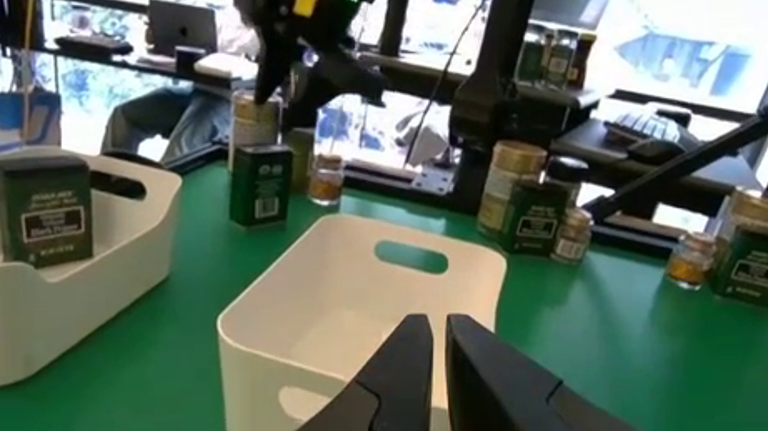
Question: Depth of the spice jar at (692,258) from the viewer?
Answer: Somewhere near 60.0 cm.

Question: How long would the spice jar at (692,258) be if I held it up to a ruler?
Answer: Around 6.4 cm long.

